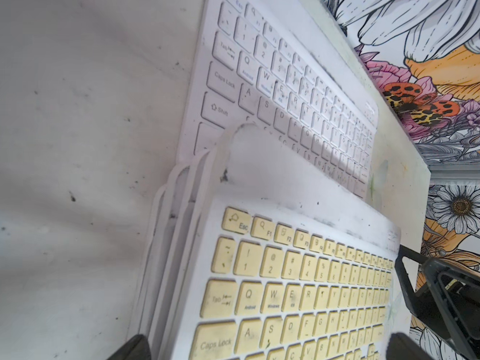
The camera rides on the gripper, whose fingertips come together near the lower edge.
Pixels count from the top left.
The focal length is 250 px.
to reach the white-keyed keypad at pixel <289, 94> do the jaws go right?
Answer:
Yes.
How far are you from the yellow-keyed keypad at pixel <289, 301>? Measure from the fingertips. I need it in cm. A rough figure will do.
Answer:
4 centimeters.
What advance is still needed to bring the fingertips level with the white-keyed keypad at pixel <289, 94> in cm? A rough figure will do.
Answer:
15 centimeters.
how far is the white-keyed keypad at pixel <289, 94> off the gripper line vertically in the hand cam
I need it in cm. A rough figure will do.
Answer:
Up by 8 centimeters.
